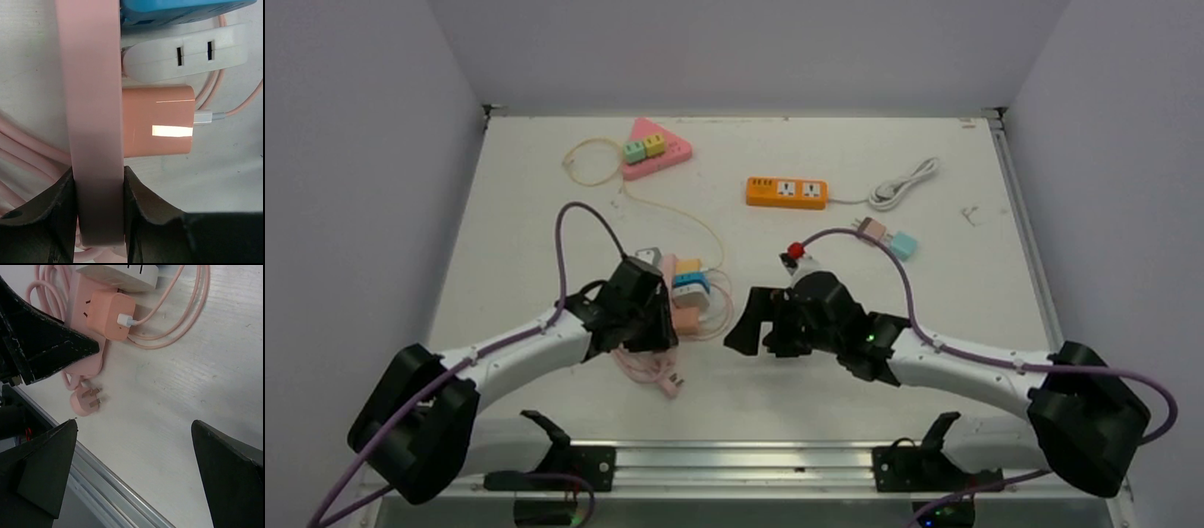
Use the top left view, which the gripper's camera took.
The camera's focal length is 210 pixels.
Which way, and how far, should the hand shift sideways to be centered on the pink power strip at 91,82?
Left by 0.2 cm.
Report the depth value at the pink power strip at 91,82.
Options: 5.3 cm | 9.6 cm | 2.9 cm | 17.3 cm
9.6 cm
